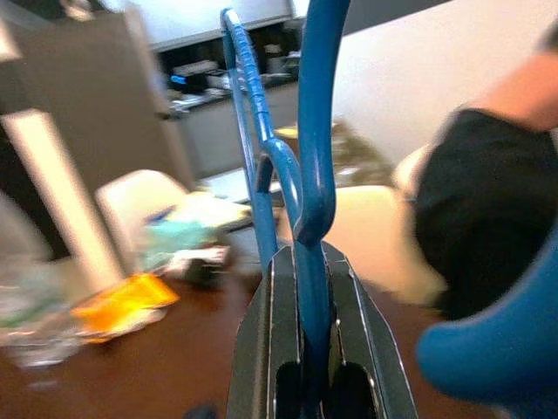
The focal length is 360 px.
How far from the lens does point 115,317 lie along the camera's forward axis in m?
0.57

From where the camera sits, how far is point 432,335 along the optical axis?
0.07 m

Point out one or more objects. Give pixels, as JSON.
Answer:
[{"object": "blue hanger", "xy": [312, 156]}]

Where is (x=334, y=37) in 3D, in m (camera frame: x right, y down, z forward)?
(0.010, -0.031, 0.065)

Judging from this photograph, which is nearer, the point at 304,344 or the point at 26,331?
the point at 304,344

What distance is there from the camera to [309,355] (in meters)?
0.07

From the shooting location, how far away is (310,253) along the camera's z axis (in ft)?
0.24

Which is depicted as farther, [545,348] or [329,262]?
[329,262]

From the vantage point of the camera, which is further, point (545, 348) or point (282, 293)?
point (282, 293)

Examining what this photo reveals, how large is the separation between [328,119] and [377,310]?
4.1 centimetres

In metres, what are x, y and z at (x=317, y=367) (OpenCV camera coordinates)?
(0.007, 0.033, 0.074)

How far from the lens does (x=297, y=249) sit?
0.248 feet

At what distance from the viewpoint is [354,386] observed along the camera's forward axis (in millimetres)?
66

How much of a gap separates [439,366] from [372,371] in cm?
1.3

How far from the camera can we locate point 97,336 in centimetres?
54.7

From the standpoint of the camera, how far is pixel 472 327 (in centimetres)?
6.5

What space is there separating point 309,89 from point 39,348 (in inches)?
22.95
